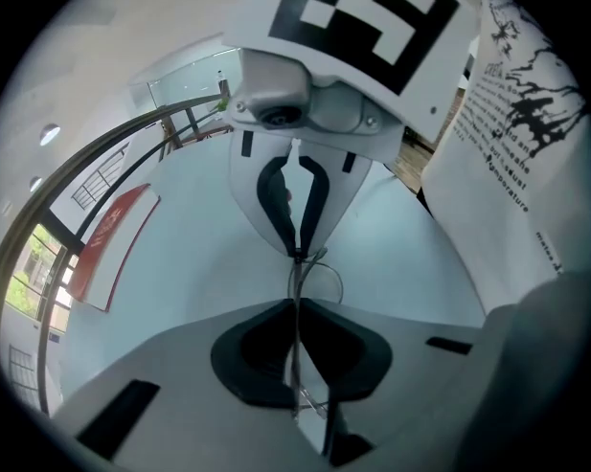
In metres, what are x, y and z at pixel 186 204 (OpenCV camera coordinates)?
(-0.219, -0.062, 0.245)

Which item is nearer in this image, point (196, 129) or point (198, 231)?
point (198, 231)

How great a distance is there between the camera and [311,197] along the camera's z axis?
12.5 centimetres

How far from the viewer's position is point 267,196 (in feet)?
0.38

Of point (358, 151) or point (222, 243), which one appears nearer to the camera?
point (358, 151)

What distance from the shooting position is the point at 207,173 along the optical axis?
315 millimetres

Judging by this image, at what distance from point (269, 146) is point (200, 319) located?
0.575ft

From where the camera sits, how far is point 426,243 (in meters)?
0.15

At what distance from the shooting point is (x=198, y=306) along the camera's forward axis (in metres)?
0.13

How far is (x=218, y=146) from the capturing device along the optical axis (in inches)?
17.41

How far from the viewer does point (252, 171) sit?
0.10 meters

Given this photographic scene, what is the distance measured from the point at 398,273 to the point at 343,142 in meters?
0.14

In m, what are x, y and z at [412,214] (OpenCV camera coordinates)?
(0.181, -0.032, 0.186)

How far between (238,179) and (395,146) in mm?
125

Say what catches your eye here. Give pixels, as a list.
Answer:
- glasses (317, 277)

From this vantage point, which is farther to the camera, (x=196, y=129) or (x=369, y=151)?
(x=196, y=129)

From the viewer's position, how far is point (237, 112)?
0.07m

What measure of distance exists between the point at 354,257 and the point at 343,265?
0.02 meters
